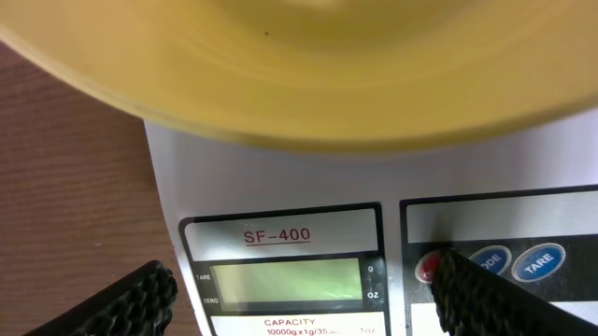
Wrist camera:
(1) Please give the horizontal and the vertical move that line up the jaws with the white scale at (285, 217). Use inches.
Solution: The planar move that aligns the end effector with the white scale is 0.2 inches left and 0.6 inches up.
(2) How far away from the fingertips is the display at (312, 280) in inches?
Solution: The gap from the gripper tips to the display at (312, 280) is around 0.4 inches.
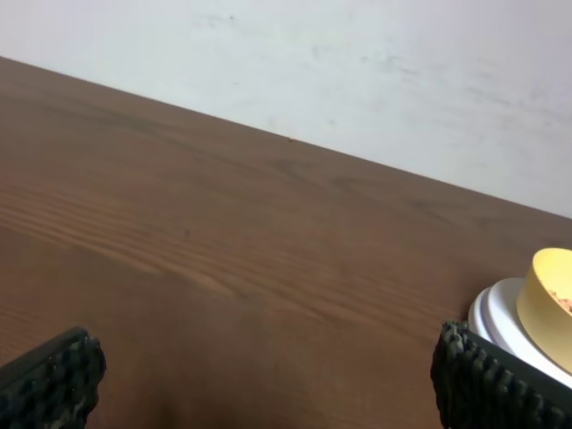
(3) How far away from the fingertips is the pale-yellow bowl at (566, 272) in inches?
Solution: The gap from the gripper tips to the pale-yellow bowl is around 14.0 inches.
